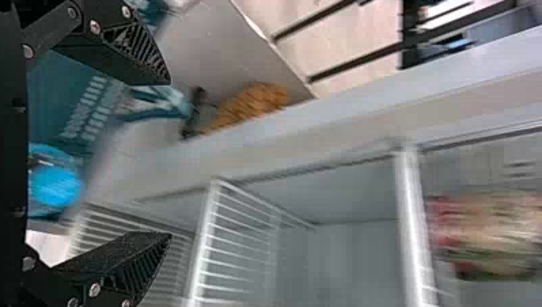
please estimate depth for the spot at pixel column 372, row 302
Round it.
58 cm
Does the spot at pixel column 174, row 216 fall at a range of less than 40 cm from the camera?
no
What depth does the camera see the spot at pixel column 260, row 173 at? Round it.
44 cm
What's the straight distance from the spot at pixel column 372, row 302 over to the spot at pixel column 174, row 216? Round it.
50 cm
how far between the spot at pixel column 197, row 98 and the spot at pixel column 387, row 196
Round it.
116 cm
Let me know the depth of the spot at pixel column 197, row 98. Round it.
145 cm
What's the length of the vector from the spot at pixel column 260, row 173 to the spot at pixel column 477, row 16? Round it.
97 cm
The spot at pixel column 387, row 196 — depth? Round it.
49 cm
